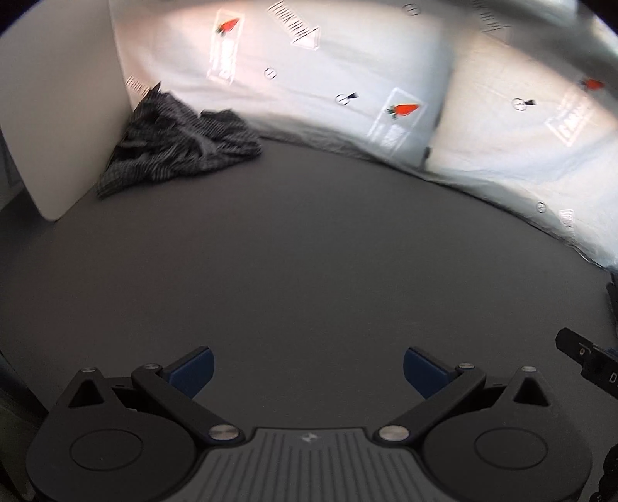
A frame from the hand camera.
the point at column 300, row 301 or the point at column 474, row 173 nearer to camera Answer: The point at column 300, row 301
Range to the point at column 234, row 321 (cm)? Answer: 35.3 cm
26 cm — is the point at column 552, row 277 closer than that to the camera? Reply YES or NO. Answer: NO
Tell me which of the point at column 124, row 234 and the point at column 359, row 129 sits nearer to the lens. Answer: The point at column 124, row 234
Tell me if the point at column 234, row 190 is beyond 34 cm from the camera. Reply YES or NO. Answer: YES
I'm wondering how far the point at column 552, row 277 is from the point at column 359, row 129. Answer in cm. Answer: 56.9 cm
